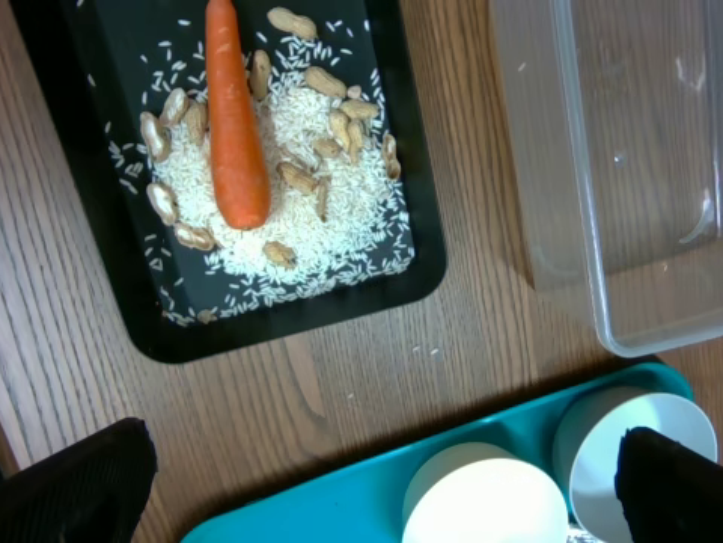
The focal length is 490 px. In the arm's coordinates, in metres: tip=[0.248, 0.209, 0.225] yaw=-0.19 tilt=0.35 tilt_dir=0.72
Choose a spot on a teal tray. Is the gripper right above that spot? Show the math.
Teal tray: pixel (344, 507)
Where the gripper would land: (307, 261)
Error right in the image ~ 0.023 m
Error up in the image ~ -0.181 m
Image right, in the arm's axes = (cos(yaw), sin(yaw)) = (cos(-0.19), sin(-0.19)) = (0.982, -0.189)
Image up, in the arm's axes = (-sin(yaw), cos(yaw)) = (0.189, 0.982)
Move = error right * image right + error up * image up = 0.023 * (0.982, -0.189) + (-0.181) * (0.189, 0.982) = (-0.012, -0.182) m
Target = tip + move = (0.248, 0.209) + (-0.012, -0.182) = (0.236, 0.027) m
Distance to move = sqrt((-0.012)**2 + (-0.182)**2) = 0.182 m
Lined up (within 0.02 m)? 0.182 >= 0.02, so no
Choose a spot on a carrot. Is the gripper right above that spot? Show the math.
Carrot: pixel (240, 172)
Where the gripper would land: (307, 261)
Error right in the image ~ -0.038 m
Error up in the image ~ 0.055 m
Image right, in the arm's axes = (cos(yaw), sin(yaw)) = (cos(-0.19), sin(-0.19)) = (0.982, -0.189)
Image up, in the arm's axes = (-sin(yaw), cos(yaw)) = (0.189, 0.982)
Move = error right * image right + error up * image up = -0.038 * (0.982, -0.189) + 0.055 * (0.189, 0.982) = (-0.027, 0.061) m
Target = tip + move = (0.248, 0.209) + (-0.027, 0.061) = (0.221, 0.270) m
Distance to move = sqrt((-0.027)**2 + 0.061**2) = 0.067 m
Lined up (within 0.02 m)? 0.067 >= 0.02, so no
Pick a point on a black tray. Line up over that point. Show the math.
Black tray: pixel (65, 42)
Where the gripper would land: (307, 261)
Error right in the image ~ -0.129 m
Error up in the image ~ 0.123 m
Image right, in the arm's axes = (cos(yaw), sin(yaw)) = (cos(-0.19), sin(-0.19)) = (0.982, -0.189)
Image up, in the arm's axes = (-sin(yaw), cos(yaw)) = (0.189, 0.982)
Move = error right * image right + error up * image up = -0.129 * (0.982, -0.189) + 0.123 * (0.189, 0.982) = (-0.103, 0.145) m
Target = tip + move = (0.248, 0.209) + (-0.103, 0.145) = (0.145, 0.354) m
Distance to move = sqrt((-0.103)**2 + 0.145**2) = 0.178 m
Already lined up (within 0.02 m)? 0.178 >= 0.02, so no
